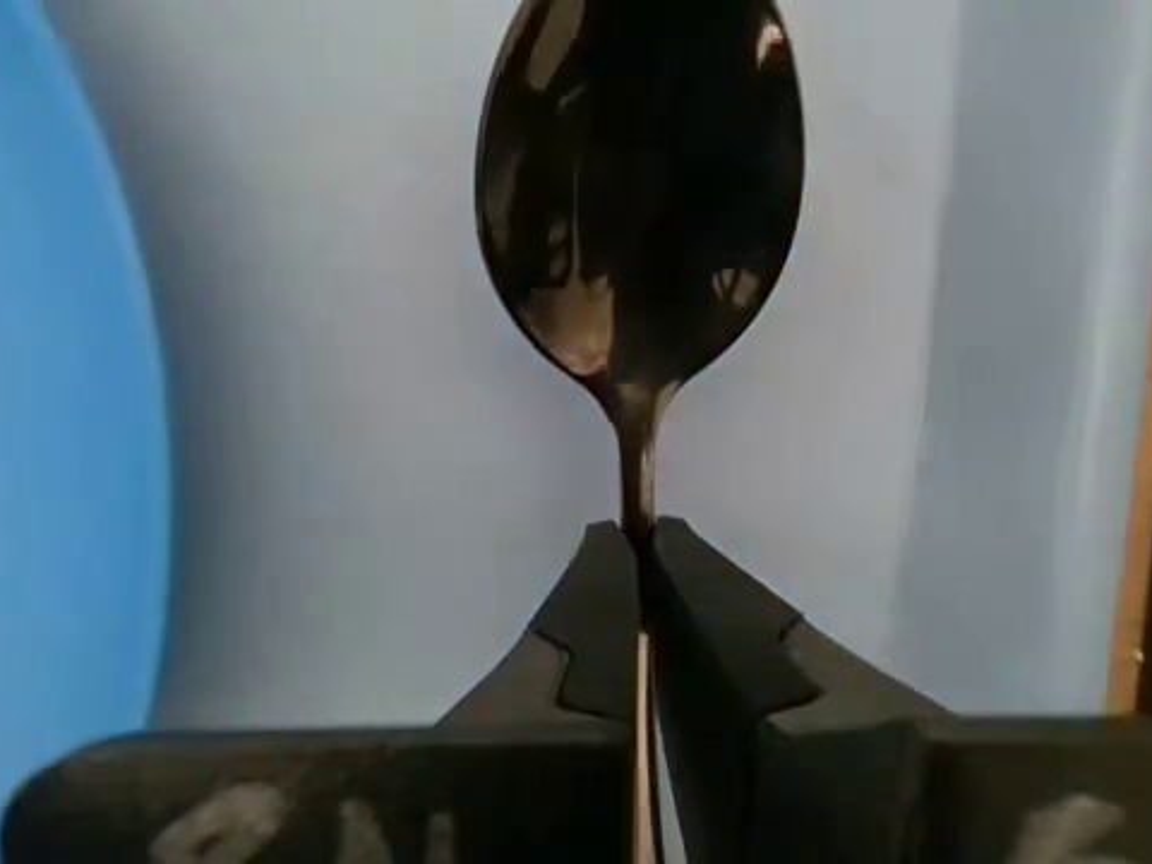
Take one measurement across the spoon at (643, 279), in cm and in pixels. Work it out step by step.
Actual span ≈ 3.6 cm
Edges: (493, 279), (776, 279)
Span in the image = 776 − 493 = 283 px
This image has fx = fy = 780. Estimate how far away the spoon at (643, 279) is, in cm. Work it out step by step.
Distance from the camera = focal length × actual span ÷ span in the image = 780 × 3.6 ÷ 283 = 9.9 cm
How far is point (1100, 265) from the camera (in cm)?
12.4
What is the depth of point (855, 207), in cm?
12.2
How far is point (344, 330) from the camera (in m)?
0.119
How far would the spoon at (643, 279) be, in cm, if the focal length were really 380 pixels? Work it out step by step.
Distance from the camera = focal length × actual span ÷ span in the image = 380 × 3.6 ÷ 283 = 4.8 cm
